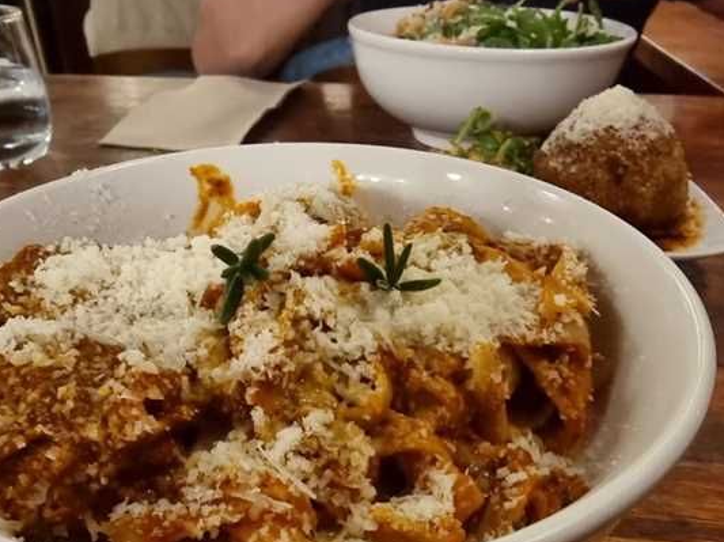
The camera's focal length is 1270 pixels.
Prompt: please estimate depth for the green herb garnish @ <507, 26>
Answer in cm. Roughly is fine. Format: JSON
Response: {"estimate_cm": 70}

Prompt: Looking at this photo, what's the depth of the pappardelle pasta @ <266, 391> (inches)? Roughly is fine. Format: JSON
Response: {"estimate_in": 14}

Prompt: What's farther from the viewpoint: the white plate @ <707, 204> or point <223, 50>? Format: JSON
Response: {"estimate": "point <223, 50>"}

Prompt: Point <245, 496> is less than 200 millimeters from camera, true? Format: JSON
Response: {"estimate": false}

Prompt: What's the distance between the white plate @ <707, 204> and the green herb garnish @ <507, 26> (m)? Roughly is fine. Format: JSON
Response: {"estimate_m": 0.21}

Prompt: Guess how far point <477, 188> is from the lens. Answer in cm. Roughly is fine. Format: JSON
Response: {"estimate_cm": 44}

